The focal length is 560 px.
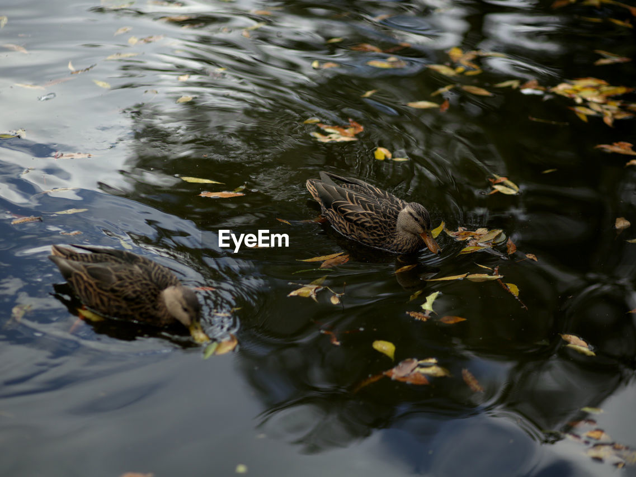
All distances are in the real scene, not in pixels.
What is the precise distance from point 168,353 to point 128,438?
2.39ft

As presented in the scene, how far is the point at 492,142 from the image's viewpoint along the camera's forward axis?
7.59 meters

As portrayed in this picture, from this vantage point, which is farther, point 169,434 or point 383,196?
point 383,196

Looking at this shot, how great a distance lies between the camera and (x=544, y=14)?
1101 cm

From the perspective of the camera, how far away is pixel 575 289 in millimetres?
5283

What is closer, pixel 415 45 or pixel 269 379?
pixel 269 379

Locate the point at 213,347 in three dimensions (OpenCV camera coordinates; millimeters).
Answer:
(-818, 857, 4362)

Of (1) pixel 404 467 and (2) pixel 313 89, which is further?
(2) pixel 313 89

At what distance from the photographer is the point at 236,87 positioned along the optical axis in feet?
27.1

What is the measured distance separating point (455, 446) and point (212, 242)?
9.67 feet

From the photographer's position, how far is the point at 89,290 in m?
4.49

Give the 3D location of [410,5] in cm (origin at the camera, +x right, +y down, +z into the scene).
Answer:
(186, -468, 1120)

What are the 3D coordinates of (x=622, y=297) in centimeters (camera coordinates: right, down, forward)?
(285, 55, 525)

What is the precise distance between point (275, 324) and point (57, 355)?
1.71 metres

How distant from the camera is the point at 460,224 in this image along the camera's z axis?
6128mm

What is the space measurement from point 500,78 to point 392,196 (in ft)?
13.1

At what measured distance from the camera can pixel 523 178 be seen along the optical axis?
6914 millimetres

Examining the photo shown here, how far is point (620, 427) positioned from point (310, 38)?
7.83 metres

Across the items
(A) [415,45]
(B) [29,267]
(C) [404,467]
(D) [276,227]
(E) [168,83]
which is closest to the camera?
(C) [404,467]

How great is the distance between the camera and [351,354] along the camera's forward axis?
177 inches

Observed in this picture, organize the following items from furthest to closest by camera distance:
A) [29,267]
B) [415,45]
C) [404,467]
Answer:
[415,45]
[29,267]
[404,467]

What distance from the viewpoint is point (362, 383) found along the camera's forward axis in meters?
4.28

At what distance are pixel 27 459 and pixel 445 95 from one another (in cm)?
725
